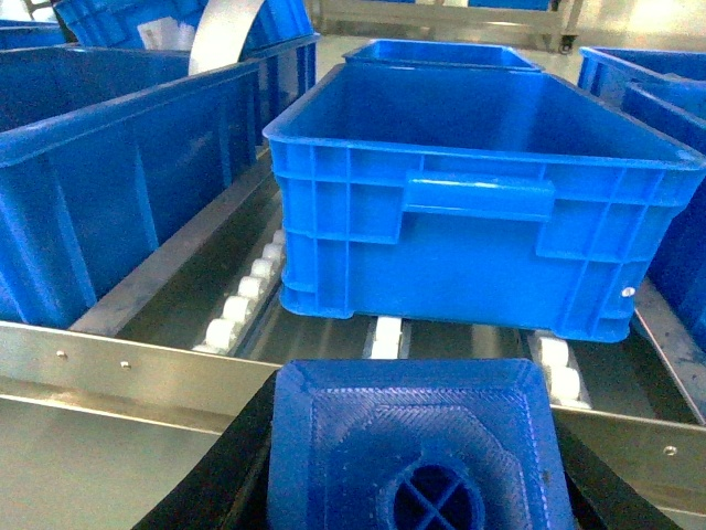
Q1. Camera-to-pixel [402, 424] range? Tell me briefly.
A1. The depth is 0.064 meters.

Q2. Which one is more in the foreground, pixel [489, 216] or pixel [660, 53]? Tell me briefly.
A2. I'd say pixel [489, 216].

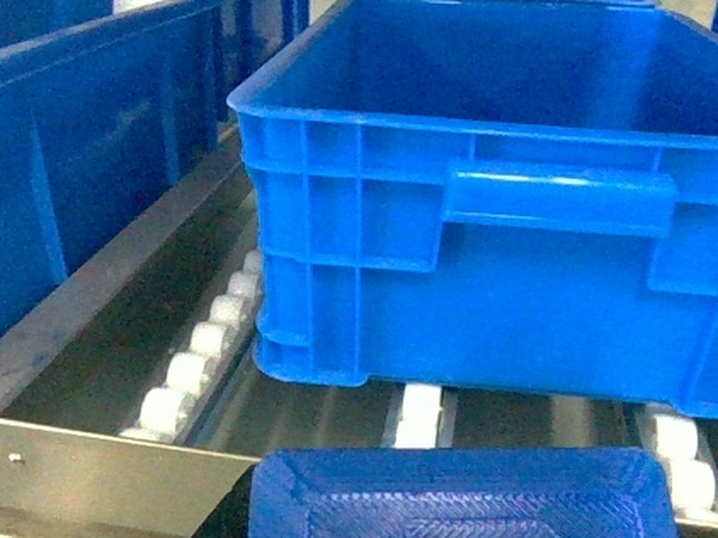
Q3. Camera-to-pixel [632, 416] range? Tell me briefly.
A3. The depth is 0.402 meters.

Q4. Which one is more in the foreground, pixel [199, 491] or pixel [472, 389]? Tell me briefly.
A4. I'd say pixel [199, 491].

